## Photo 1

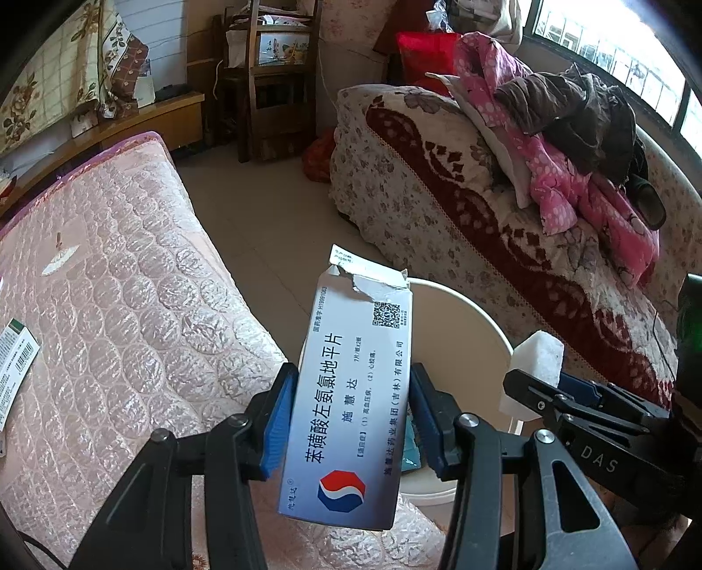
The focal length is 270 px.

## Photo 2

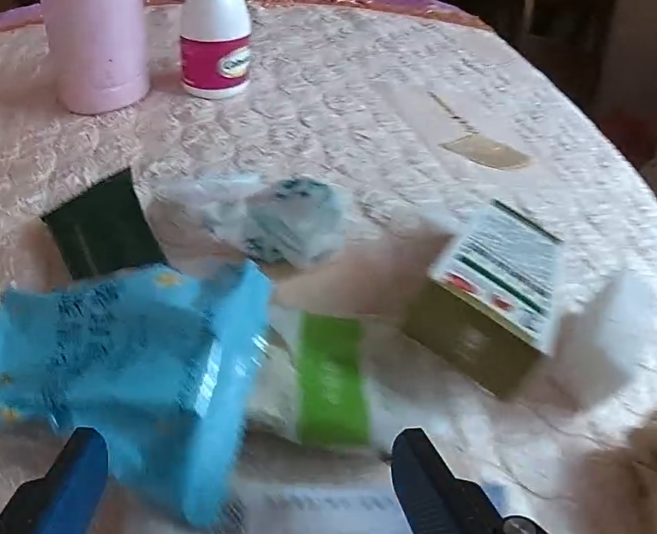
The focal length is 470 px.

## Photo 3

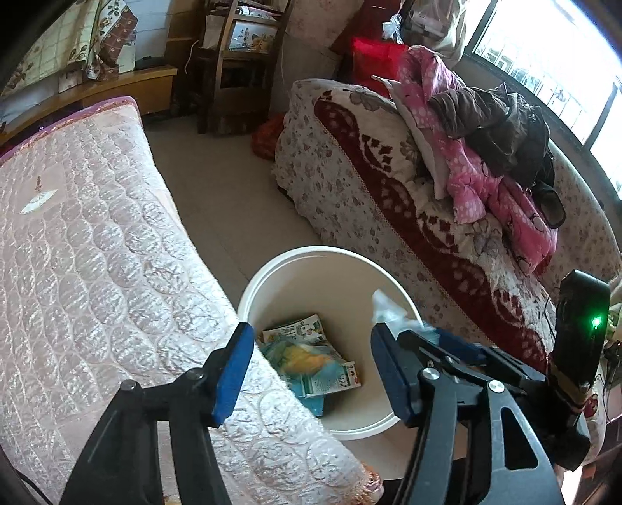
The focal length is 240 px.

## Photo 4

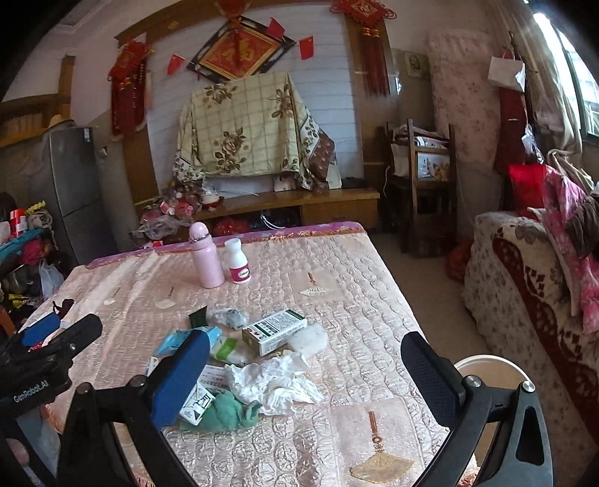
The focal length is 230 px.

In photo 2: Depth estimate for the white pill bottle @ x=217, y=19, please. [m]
0.272m
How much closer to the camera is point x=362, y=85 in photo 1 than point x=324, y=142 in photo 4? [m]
0.884m
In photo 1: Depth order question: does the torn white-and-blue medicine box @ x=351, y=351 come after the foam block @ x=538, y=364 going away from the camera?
no
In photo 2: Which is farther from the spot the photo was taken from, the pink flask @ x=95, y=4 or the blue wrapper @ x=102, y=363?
the pink flask
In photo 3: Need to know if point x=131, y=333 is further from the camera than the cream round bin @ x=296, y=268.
no
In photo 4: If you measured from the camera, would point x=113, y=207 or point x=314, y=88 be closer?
point x=314, y=88
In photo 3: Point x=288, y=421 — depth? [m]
0.133m
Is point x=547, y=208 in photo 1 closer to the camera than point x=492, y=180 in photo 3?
yes
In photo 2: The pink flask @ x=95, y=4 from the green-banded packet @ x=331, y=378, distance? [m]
0.256m
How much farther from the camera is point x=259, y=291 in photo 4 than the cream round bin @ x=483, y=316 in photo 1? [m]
0.206m
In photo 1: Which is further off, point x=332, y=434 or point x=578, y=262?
point x=578, y=262
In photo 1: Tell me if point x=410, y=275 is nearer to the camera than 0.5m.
no
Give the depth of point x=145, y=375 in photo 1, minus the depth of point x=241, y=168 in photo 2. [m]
-0.124m
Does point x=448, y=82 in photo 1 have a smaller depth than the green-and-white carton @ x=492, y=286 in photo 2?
no
